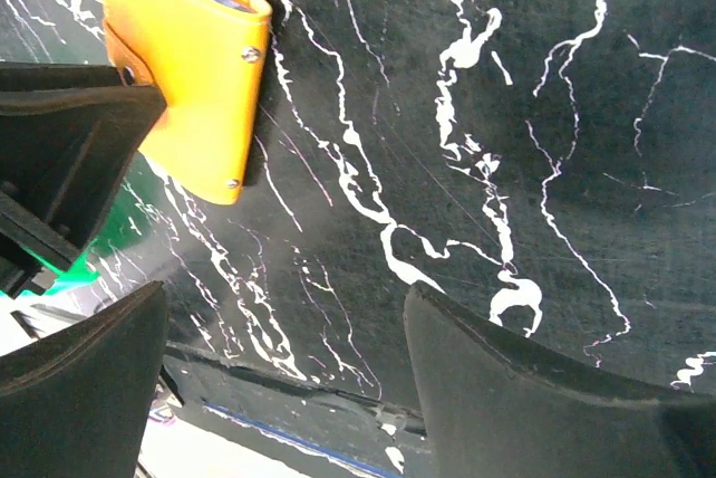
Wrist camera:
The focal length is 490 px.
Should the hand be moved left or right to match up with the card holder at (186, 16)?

left

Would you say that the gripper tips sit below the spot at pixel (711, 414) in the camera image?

no

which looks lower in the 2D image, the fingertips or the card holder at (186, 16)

the fingertips

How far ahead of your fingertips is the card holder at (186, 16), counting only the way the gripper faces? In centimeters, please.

9.9 centimeters

